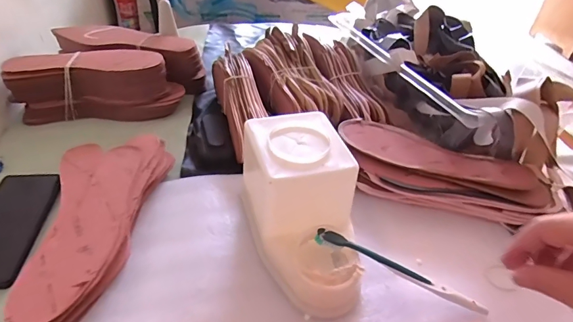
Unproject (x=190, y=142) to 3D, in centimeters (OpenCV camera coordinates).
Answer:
(-14.5, -2.8, 59.3)

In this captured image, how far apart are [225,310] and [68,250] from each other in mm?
173

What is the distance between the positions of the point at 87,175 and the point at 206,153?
0.504 feet

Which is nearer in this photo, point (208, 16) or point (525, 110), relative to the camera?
point (525, 110)

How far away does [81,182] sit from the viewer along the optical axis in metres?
0.48

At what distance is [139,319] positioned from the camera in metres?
0.36

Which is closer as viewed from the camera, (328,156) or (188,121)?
(328,156)

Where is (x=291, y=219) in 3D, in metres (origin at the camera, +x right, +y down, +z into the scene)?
(0.005, 0.058, 0.387)

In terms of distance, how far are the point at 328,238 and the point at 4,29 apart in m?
0.62

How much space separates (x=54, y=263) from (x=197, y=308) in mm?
151

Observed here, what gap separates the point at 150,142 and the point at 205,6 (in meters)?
0.74

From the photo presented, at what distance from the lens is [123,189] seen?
0.47 m

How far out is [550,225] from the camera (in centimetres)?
30.6

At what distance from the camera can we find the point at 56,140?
0.61 m

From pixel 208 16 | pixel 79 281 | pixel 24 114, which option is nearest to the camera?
pixel 79 281

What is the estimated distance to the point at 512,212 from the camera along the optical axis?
0.48m

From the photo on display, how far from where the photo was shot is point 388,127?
56.3 centimetres

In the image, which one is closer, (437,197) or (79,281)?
(79,281)

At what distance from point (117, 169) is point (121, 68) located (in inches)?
7.31

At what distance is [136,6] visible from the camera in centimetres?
111.3

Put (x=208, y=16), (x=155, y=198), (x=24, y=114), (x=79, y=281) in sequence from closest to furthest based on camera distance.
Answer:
1. (x=79, y=281)
2. (x=155, y=198)
3. (x=24, y=114)
4. (x=208, y=16)

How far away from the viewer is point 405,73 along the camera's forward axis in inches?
23.33

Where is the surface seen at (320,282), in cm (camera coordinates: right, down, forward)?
(3.2, 11.5, 37.2)
